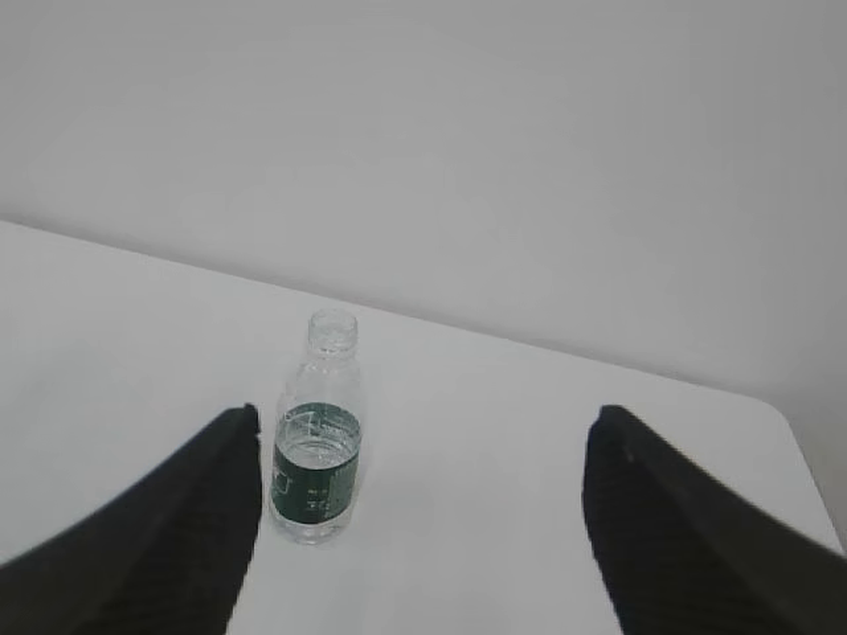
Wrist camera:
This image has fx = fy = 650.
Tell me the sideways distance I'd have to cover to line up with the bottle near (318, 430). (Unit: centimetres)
My estimate is 6.0cm left.

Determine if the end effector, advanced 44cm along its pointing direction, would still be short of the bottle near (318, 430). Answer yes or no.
no

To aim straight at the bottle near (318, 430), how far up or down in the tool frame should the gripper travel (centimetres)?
Looks like 17.4cm down.

